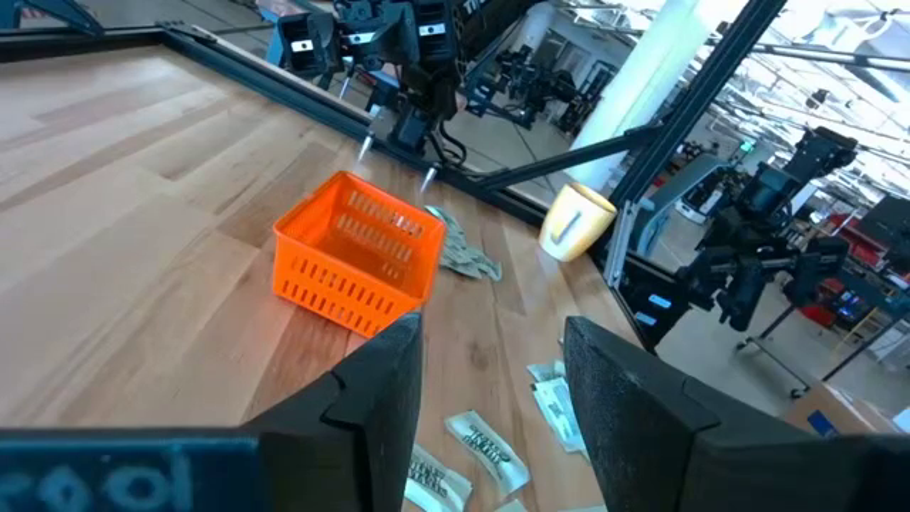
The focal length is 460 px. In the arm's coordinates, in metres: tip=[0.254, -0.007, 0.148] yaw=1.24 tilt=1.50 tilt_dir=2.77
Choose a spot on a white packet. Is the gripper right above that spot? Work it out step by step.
White packet: pixel (465, 425)
Going straight down, the gripper lands: below the picture
Gap right in the picture: about 0.073 m
Gap up in the picture: about 0.149 m
Picture right, in the arm's axes = (cos(yaw), sin(yaw)) = (cos(1.24), sin(1.24)) = (0.325, 0.946)
Picture up, in the arm's axes = (-sin(yaw), cos(yaw)) = (-0.946, 0.325)
Move = gap right * picture right + gap up * picture up = 0.073 * (0.325, 0.946) + 0.149 * (-0.946, 0.325) = (-0.117, 0.117) m
Target = tip + move = (0.254, -0.007) + (-0.117, 0.117) = (0.137, 0.110) m
Distance to move = sqrt((-0.117)^2 + 0.117^2) = 0.165 m
Lined up (within 0.02 m)? 0.165 >= 0.02, so no
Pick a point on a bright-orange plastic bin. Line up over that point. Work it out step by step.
Bright-orange plastic bin: pixel (359, 248)
Going straight down, the gripper lands: below the picture
Gap right in the picture: about -0.046 m
Gap up in the picture: about 0.312 m
Picture right, in the arm's axes = (cos(yaw), sin(yaw)) = (cos(1.24), sin(1.24)) = (0.325, 0.946)
Picture up, in the arm's axes = (-sin(yaw), cos(yaw)) = (-0.946, 0.325)
Move = gap right * picture right + gap up * picture up = -0.046 * (0.325, 0.946) + 0.312 * (-0.946, 0.325) = (-0.310, 0.058) m
Target = tip + move = (0.254, -0.007) + (-0.310, 0.058) = (-0.056, 0.051) m
Distance to move = sqrt((-0.310)^2 + 0.058^2) = 0.315 m
Lined up already (within 0.02 m)? 0.315 >= 0.02, so no
